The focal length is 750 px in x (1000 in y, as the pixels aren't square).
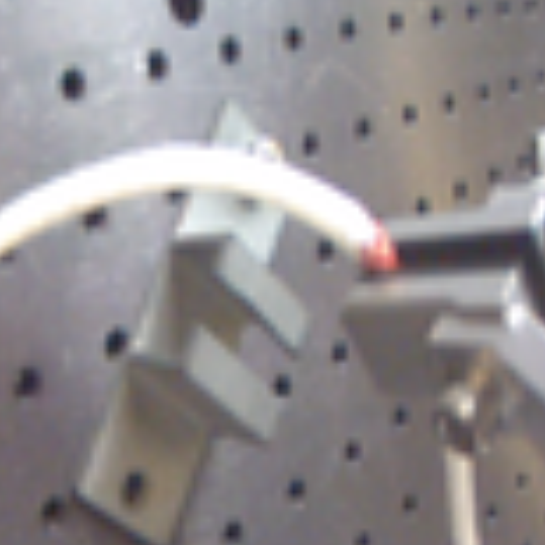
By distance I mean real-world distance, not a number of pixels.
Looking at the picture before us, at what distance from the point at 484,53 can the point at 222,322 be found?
0.496ft

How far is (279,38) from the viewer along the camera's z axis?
0.211 meters

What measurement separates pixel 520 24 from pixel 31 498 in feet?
0.796

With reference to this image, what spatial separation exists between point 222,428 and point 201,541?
29 millimetres

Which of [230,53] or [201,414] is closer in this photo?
[201,414]

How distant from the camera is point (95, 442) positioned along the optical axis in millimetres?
170

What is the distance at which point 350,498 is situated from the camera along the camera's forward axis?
0.755 feet

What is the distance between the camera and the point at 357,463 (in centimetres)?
23.2

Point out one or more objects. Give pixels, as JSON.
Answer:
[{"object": "cable", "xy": [10, 237]}]

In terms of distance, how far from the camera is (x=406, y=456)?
0.814 feet

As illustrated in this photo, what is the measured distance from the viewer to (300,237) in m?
0.216

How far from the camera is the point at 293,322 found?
0.177 meters

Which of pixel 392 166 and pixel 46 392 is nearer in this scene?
pixel 46 392

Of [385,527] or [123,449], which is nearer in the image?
[123,449]

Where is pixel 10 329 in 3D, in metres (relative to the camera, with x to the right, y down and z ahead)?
(-0.058, 0.009, 0.159)

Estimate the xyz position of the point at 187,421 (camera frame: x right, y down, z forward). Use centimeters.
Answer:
(-2.1, 2.8, 18.6)

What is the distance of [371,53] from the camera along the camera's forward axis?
236mm

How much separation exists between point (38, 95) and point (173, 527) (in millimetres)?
88
